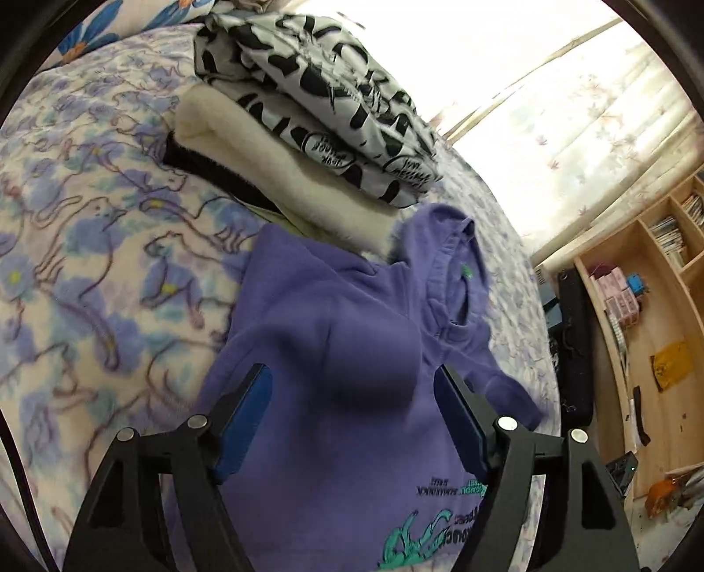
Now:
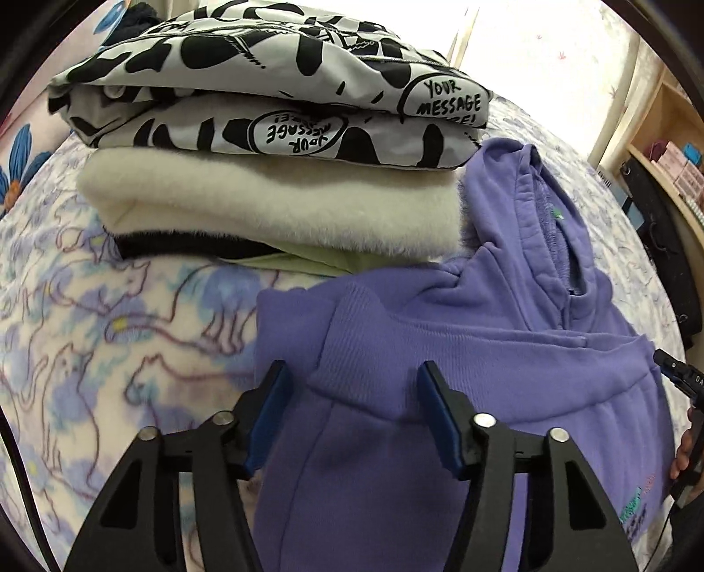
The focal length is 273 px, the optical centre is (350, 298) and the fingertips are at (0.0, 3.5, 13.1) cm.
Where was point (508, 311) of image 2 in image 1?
[401, 306]
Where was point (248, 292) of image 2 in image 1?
[250, 224]
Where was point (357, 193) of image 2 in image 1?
[339, 198]
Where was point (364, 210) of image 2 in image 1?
[339, 209]
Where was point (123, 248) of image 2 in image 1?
[169, 156]
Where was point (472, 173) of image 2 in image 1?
[414, 219]
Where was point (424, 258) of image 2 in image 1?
[359, 250]
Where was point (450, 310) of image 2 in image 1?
[364, 287]
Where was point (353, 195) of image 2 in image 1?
[336, 198]
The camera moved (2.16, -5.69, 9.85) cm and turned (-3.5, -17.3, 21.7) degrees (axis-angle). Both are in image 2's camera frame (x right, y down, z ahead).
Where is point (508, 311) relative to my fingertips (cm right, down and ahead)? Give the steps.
Match in image 1: (401, 306)
Lens distortion: large, but it mostly cancels out here
Corrected for the turn = (401, 306) rotated by (3.5, 17.3, -21.7) degrees = (488, 251)
Shift in y = 251 - 311 = -60 px
Pixels from centre = 251 - 298 = -47 px
Depth = (focal length · move down - pixels from centre · move ahead) / shift = (273 · (-5.69) - (-47) · 9.85) / (-60) = (-1553.37 - (-462.95)) / (-60) = -1090.42 / (-60) = 18.2 cm
Right of the camera ≈ 12.1 cm
Down from the camera ≈ 1.0 cm
From the fingertips = (right, down, depth) - fingertips = (12.1, 1.0, 18.2) - (0.0, 3.5, 13.1) = (12.1, -2.5, 5.1) cm
Would the fingertips close on that exact spot? no
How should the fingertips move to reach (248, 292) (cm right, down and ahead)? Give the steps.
Match in image 1: (250, 224)
Lens distortion: too large to triangulate
Depth ≈ 16.9 cm
Right of the camera ≈ -6.6 cm
Down from the camera ≈ -0.4 cm
From the fingertips = (right, down, depth) - fingertips = (-6.6, -0.4, 16.9) - (0.0, 3.5, 13.1) = (-6.6, -3.9, 3.8) cm
Would the fingertips close on that exact spot? no
